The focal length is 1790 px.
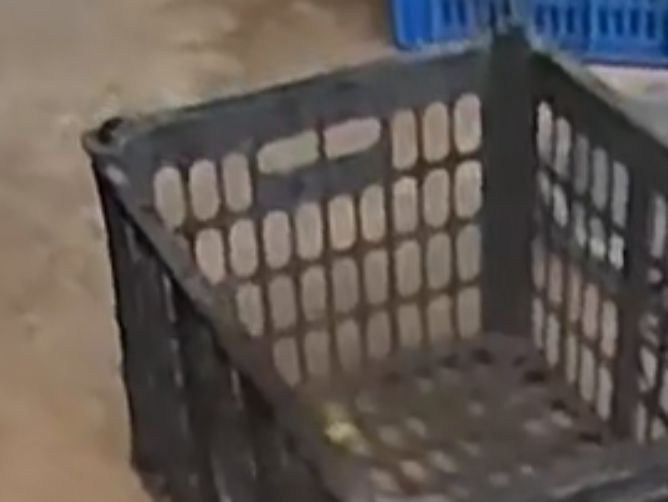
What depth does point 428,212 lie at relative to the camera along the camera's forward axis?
4.372 feet

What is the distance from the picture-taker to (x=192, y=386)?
1.11m

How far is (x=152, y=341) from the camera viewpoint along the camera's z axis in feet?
3.69

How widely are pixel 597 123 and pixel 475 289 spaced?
0.20 meters

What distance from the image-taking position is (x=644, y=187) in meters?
1.19

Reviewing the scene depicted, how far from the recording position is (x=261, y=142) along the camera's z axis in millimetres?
1210

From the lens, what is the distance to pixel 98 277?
1.54 metres

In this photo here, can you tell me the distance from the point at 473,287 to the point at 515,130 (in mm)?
135

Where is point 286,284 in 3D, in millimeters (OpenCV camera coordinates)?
(-34, 24, 1273)

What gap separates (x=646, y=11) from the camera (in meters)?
1.80

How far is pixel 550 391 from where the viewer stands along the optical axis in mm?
1333

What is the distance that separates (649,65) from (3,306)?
77.2 cm

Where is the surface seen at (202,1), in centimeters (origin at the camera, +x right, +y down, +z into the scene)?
(-14.9, -28.0, 203.3)

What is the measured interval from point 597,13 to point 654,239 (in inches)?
25.69

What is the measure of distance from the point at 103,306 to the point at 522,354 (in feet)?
1.15

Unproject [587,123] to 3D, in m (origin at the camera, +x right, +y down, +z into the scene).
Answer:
(0.167, -0.084, 1.204)

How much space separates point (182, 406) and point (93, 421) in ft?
0.68

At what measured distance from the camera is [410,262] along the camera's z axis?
52.32 inches
